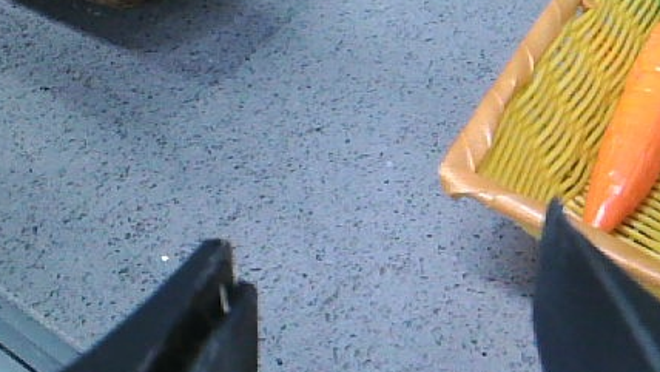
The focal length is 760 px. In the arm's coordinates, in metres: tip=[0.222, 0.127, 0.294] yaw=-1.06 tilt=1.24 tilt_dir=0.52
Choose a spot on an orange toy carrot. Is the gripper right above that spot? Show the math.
Orange toy carrot: pixel (653, 116)
Going straight down, the gripper lands: below the image
Gap right in the image ≈ 0.113 m
Gap up in the image ≈ 0.184 m
Image right, in the arm's axes = (cos(yaw), sin(yaw)) = (cos(-1.06), sin(-1.06)) = (0.489, -0.872)
Image up, in the arm's axes = (-sin(yaw), cos(yaw)) = (0.872, 0.489)
Move = gap right × image right + gap up × image up = 0.113 × (0.489, -0.872) + 0.184 × (0.872, 0.489) = (0.216, -0.009) m
Target = tip + move = (0.222, 0.127) + (0.216, -0.009) = (0.438, 0.118) m
Distance to move = √(0.216² + (-0.009)²) = 0.216 m
Lined up (within 0.02 m)? 0.216 ≥ 0.02, so no
